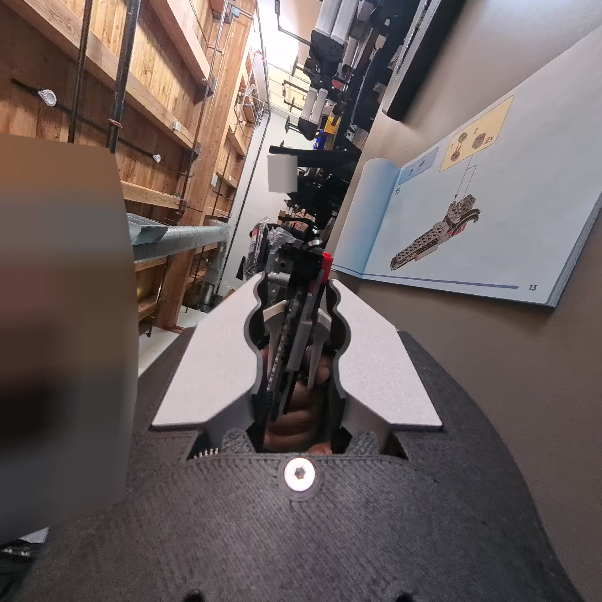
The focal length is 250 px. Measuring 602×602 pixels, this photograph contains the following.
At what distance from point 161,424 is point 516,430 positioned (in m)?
0.120

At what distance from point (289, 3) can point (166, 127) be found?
7.876ft

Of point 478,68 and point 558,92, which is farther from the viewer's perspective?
point 478,68

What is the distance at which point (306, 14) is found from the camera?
3570mm

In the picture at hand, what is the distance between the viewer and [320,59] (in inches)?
36.73

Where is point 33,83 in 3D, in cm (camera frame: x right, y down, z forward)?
(-240.5, -195.1, 227.0)

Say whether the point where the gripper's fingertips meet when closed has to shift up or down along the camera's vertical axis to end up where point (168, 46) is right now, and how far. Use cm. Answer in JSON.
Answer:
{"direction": "up", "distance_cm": 381.5}

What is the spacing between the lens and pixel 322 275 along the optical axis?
0.494ft

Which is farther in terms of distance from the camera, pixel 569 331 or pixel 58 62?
pixel 58 62

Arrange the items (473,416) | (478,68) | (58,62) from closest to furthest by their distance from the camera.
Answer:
(473,416) → (478,68) → (58,62)

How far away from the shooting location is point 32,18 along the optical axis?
77.53 inches

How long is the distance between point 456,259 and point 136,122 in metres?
5.057

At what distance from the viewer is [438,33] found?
279 mm

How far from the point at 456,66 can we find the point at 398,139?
0.089 meters

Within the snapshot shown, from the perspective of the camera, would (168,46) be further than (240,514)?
Yes

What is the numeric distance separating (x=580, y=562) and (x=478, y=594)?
0.065m

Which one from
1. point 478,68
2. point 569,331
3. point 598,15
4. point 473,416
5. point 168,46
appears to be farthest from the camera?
point 168,46

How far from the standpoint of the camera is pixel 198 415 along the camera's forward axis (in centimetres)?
6.4

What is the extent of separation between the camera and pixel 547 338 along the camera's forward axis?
9.4 cm

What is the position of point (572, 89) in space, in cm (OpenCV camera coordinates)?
(12.2, -9.5, 11.4)

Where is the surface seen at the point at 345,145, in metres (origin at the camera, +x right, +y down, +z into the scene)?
(0.269, -0.952, 1.541)

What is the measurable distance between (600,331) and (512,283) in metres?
0.035

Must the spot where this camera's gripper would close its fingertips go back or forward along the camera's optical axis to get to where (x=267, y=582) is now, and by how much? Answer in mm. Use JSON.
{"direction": "back", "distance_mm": 115}

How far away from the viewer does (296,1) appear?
3305mm

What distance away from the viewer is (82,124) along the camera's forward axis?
2850 millimetres

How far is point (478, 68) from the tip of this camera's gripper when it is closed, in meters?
0.222

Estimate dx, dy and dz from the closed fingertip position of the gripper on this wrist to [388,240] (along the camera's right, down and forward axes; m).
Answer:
(0.088, -0.045, 0.096)
